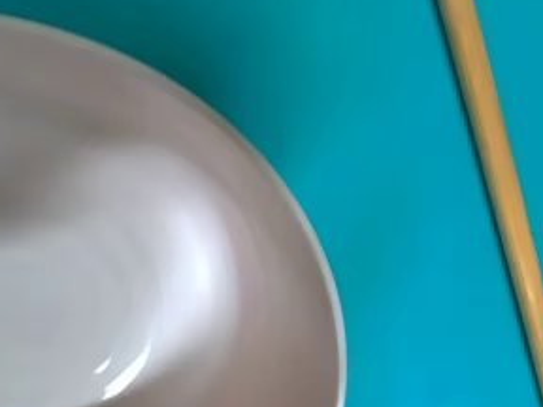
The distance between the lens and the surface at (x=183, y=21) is 0.134 metres.
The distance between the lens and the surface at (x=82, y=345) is 0.145 metres.
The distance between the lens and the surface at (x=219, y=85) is 0.138 metres.
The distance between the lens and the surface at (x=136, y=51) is 0.134 metres.
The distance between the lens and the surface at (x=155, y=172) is 0.138 metres.
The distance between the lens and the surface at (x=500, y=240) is 0.160 metres.
